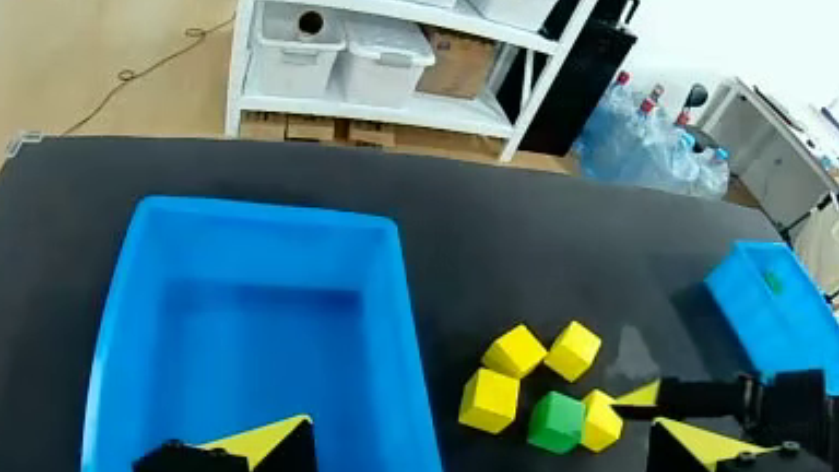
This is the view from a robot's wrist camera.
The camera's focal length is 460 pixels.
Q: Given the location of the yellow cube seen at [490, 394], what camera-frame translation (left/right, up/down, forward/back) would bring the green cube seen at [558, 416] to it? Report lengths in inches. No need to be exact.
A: left: 2 / up: 1 / back: 0
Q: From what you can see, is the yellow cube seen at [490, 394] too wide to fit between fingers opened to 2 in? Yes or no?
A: no
